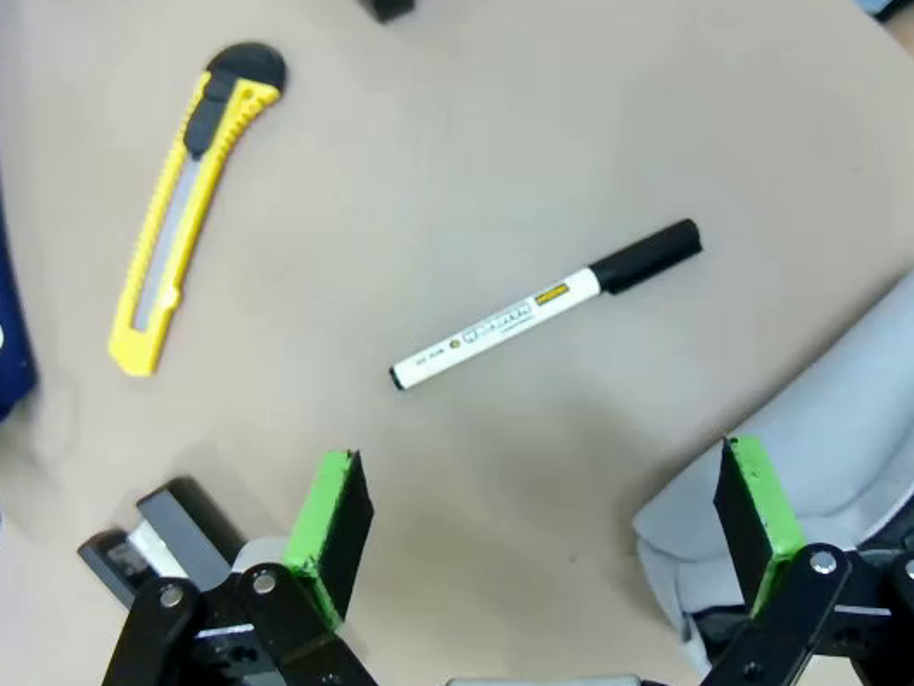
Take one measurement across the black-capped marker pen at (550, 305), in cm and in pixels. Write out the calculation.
True span ≈ 13.7 cm
Edge pixels: (396, 383), (696, 233)
Span in pixels = √((696 − 396)² + (383 − 233)²) = 335 px
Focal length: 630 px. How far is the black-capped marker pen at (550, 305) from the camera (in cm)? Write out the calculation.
Depth = focal length × true span / span in pixels = 630 × 13.7 / 335 = 25.8 cm
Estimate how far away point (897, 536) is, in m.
0.18
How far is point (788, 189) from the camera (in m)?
0.27
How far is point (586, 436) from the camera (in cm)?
25.1
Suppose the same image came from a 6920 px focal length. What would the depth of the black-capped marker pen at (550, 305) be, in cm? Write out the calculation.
Depth = focal length × true span / span in pixels = 6920 × 13.7 / 335 = 283.0 cm
